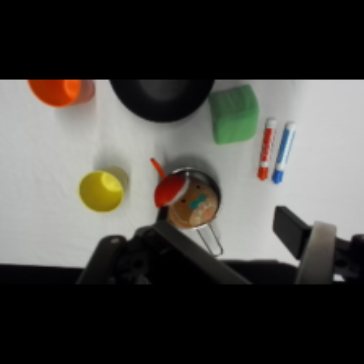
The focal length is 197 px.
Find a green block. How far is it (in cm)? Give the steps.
Location: (234, 114)
Opposite edges: (212, 117), (257, 111)
Span in the image = sqrt((257 - 212)^2 + (117 - 111)^2) = 45 px
True span: about 8.0 cm
Distance = focal length * true span / span in the image = 197 * 8.0 / 45 = 35.0 cm
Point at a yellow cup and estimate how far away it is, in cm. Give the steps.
Location: (101, 190)
Opposite edges: (80, 190), (124, 190)
Span in the image = 124 - 80 = 44 px
True span: about 9.2 cm
Distance = focal length * true span / span in the image = 197 * 9.2 / 44 = 41.2 cm
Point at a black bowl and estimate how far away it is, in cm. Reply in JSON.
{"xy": [162, 99], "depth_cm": 37.7}
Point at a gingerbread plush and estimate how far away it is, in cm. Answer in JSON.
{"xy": [197, 208], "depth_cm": 37.1}
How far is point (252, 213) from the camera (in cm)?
46.1
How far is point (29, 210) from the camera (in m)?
0.443
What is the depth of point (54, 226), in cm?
45.7
